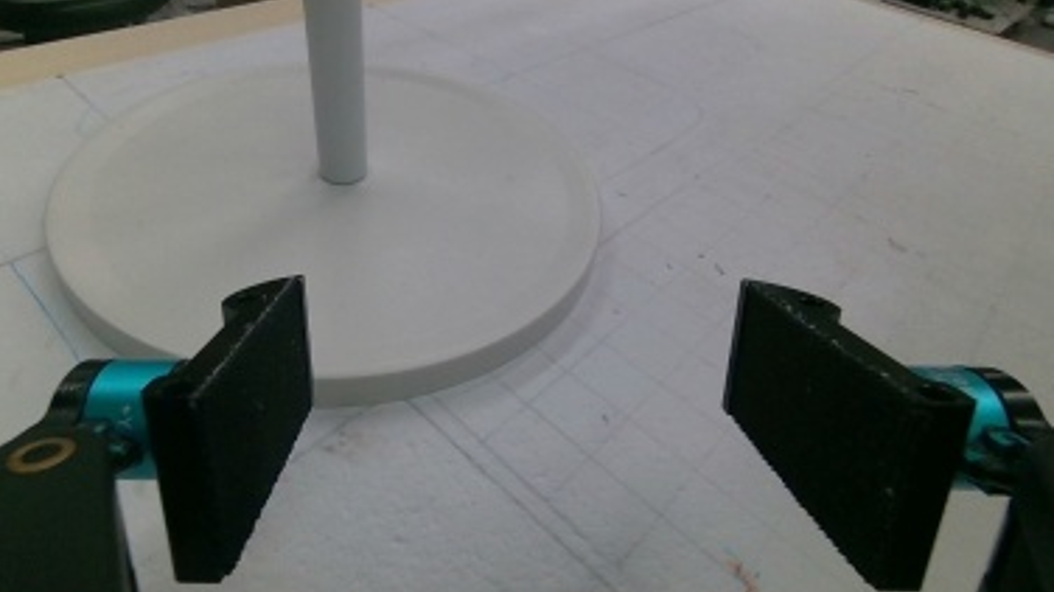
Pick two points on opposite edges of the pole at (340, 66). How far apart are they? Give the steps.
Actual size ~ 1.8 cm
Opposite edges: (313, 67), (363, 66)
Size in the image = sqrt((363 - 313)**2 + (67 - 66)**2) = 50 px
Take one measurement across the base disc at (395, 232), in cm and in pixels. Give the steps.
Actual size ~ 19.6 cm
Opposite edges: (46, 243), (598, 227)
Size in the image = sqrt((598 - 46)**2 + (243 - 227)**2) = 552 px
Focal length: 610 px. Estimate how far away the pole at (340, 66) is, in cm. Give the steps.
Distance = focal length * actual size / size in the image = 610 * 1.8 / 50 = 22.0 cm
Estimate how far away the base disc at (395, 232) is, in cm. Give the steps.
Distance = focal length * actual size / size in the image = 610 * 19.6 / 552 = 21.7 cm
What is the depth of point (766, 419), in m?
0.10
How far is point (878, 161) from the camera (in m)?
0.33
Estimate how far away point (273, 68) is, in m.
0.31
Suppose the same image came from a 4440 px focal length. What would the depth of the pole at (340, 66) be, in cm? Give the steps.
Distance = focal length * actual size / size in the image = 4440 * 1.8 / 50 = 159.8 cm
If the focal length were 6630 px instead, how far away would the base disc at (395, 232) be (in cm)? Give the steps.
Distance = focal length * actual size / size in the image = 6630 * 19.6 / 552 = 235.4 cm
